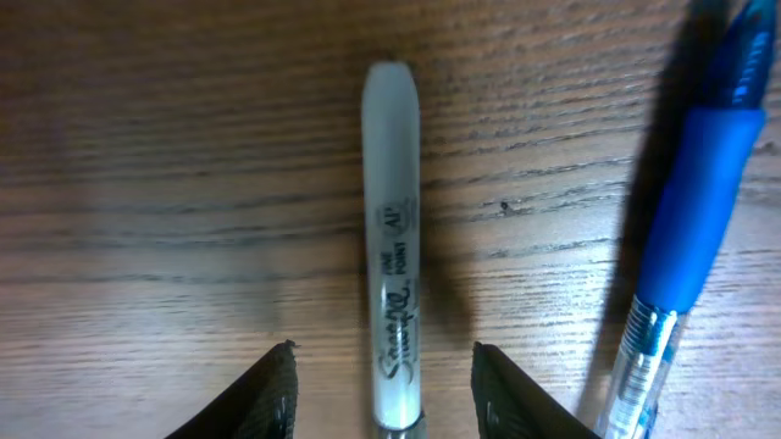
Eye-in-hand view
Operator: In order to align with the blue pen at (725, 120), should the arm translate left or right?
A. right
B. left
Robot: A.
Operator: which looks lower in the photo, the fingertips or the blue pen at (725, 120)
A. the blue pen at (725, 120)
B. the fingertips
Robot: B.
